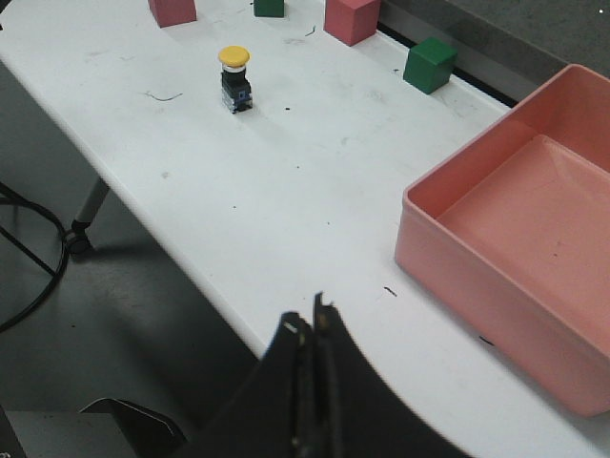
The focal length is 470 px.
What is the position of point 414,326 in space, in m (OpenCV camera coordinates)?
(0.107, 0.104, 0.451)

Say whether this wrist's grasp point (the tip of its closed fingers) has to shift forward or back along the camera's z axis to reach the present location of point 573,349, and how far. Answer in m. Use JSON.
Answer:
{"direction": "forward", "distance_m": 0.241}

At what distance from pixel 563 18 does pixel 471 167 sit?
286mm

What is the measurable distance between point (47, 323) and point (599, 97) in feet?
4.150

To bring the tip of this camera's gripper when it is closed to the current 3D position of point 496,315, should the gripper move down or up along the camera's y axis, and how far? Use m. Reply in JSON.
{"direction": "down", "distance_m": 0.052}

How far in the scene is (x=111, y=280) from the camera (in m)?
1.293

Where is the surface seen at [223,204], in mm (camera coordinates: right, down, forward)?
(-89, -15, 529)

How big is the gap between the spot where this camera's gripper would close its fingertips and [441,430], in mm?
335

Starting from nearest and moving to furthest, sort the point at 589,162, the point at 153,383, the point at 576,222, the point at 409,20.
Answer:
the point at 576,222
the point at 589,162
the point at 409,20
the point at 153,383

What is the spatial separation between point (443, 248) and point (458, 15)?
1.245 ft

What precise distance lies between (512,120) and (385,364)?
11.34 inches

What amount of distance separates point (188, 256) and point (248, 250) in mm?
62

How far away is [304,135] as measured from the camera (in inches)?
23.78

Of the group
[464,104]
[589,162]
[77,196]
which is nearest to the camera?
[589,162]

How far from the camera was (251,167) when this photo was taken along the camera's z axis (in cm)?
56.6

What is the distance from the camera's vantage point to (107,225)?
139.7 cm

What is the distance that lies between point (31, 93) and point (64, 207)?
86.9cm

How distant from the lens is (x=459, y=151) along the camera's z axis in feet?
1.474

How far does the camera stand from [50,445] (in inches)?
25.18

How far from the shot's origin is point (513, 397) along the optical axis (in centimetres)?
41.5

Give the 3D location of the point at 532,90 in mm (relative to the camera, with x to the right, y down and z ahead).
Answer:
(297, -164, 610)

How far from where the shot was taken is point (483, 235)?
51.3 centimetres

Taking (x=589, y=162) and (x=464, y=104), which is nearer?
(x=589, y=162)

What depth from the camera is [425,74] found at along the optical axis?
2.114 feet

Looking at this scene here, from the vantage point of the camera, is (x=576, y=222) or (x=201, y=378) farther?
(x=201, y=378)

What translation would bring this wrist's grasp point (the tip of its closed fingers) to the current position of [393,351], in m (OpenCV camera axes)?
(0.081, 0.092, 0.319)

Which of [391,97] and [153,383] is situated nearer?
[391,97]
